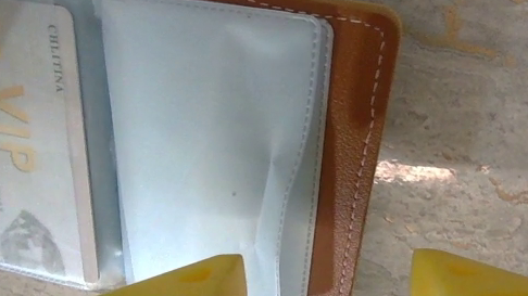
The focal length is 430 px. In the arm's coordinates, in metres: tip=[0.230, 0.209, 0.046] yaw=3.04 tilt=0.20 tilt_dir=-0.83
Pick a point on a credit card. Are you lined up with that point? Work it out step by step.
Credit card: pixel (25, 166)
Spot straight below the gripper: (338, 226)
Offset right in the image: about -0.092 m
Offset up in the image: about 0.012 m
Image right, in the arm's axes = (cos(yaw), sin(yaw)) = (cos(3.04), sin(3.04)) = (-0.995, 0.101)
Image up, in the arm's axes = (-sin(yaw), cos(yaw)) = (-0.101, -0.995)
Move = offset right * image right + offset up * image up = -0.092 * (-0.995, 0.101) + 0.012 * (-0.101, -0.995) = (0.090, -0.021) m
Target = tip + move = (0.230, 0.209) + (0.090, -0.021) = (0.320, 0.188) m
Distance to move = sqrt(0.090^2 + (-0.021)^2) = 0.092 m
Lined up (within 0.02 m)? 0.092 >= 0.02, so no
